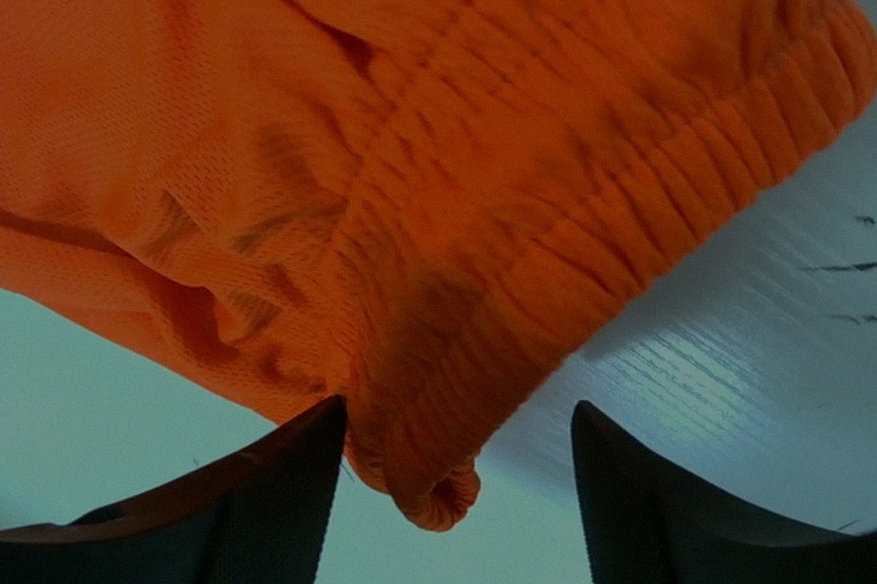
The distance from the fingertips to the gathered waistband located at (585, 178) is 0.07 metres.
